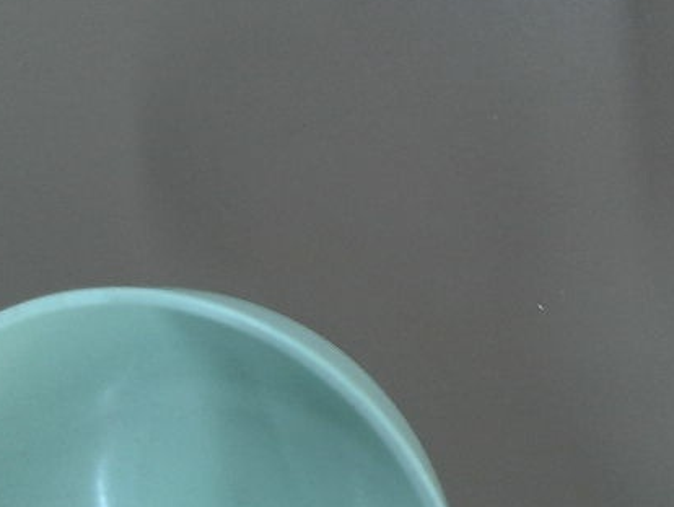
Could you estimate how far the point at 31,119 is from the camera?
41.0 centimetres

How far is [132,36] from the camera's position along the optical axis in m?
0.39

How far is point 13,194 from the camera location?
415 millimetres

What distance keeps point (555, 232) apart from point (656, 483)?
0.401 feet

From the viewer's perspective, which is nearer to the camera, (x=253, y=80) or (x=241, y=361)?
(x=241, y=361)

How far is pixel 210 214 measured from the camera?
1.271 feet

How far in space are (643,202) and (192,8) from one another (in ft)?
0.80

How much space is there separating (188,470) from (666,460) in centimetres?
22.9

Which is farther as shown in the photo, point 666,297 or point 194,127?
point 194,127

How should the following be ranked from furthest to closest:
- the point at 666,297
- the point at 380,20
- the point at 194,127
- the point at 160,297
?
the point at 194,127 → the point at 380,20 → the point at 666,297 → the point at 160,297

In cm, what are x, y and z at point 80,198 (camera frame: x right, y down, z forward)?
(-13.4, -2.9, 40.5)

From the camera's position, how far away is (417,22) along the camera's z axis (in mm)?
357

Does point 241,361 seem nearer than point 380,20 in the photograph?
Yes

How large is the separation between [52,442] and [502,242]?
214 mm

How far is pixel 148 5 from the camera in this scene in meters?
0.39

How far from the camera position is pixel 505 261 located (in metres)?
0.35

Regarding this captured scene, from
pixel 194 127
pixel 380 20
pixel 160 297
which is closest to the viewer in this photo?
pixel 160 297

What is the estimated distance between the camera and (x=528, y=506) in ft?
1.16

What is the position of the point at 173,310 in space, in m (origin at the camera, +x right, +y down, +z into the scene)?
(-0.043, 0.015, 0.205)

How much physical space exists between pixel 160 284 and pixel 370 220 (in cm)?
11.5

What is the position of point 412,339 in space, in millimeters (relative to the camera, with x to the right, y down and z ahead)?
(37, 41, 364)

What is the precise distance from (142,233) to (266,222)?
0.220ft

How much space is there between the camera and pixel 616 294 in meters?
0.34
